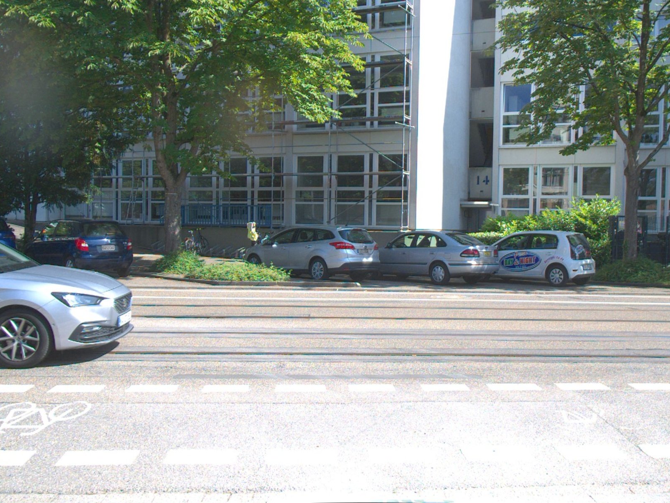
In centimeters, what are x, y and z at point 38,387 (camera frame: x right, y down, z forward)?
(-284, 124, 663)

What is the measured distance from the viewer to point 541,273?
18.4 m

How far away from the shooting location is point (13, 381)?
682cm

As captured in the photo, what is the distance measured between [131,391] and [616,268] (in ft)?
54.9

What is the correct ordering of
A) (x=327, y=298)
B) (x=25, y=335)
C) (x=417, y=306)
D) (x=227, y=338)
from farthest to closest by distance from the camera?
(x=327, y=298) > (x=417, y=306) > (x=227, y=338) > (x=25, y=335)

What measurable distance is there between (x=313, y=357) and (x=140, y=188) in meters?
27.9

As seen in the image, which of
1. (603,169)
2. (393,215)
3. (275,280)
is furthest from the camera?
(603,169)

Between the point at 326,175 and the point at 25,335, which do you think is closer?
the point at 25,335

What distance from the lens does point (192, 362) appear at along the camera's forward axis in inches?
300

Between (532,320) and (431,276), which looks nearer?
(532,320)

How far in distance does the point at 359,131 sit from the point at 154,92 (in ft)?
34.1

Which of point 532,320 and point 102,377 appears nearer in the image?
point 102,377

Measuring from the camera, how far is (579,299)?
1467 centimetres

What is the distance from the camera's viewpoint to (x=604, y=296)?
1525 centimetres

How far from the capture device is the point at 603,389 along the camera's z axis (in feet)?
21.3

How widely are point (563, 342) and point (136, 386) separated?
5.55 meters

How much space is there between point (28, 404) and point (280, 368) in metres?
2.47

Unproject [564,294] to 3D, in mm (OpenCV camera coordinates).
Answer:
(5428, 968, 15783)

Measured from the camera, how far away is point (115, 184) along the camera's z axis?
107 feet

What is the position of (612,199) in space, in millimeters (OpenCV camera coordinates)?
(12356, -2211, 29580)

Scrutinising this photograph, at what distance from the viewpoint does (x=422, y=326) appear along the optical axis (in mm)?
10210

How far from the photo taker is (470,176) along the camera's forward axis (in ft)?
109

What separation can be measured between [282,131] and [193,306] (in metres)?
16.9
